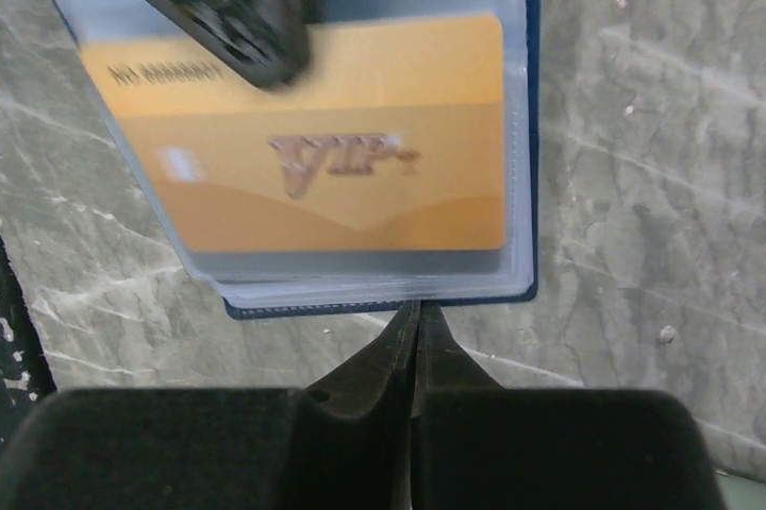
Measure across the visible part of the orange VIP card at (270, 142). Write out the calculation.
Physical size ≈ 8.1 cm
Edges: (134, 149), (504, 131)
Size in pixels = √((504 - 134)² + (149 - 131)²) = 370 px
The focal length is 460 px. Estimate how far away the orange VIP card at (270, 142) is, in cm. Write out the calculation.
Depth = focal length · physical size / size in pixels = 460 · 8.1 / 370 = 10.1 cm
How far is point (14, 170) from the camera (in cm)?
14.7
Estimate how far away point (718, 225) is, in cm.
14.2
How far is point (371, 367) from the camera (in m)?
0.09
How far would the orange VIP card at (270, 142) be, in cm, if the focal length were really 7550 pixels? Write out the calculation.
Depth = focal length · physical size / size in pixels = 7550 · 8.1 / 370 = 165.3 cm
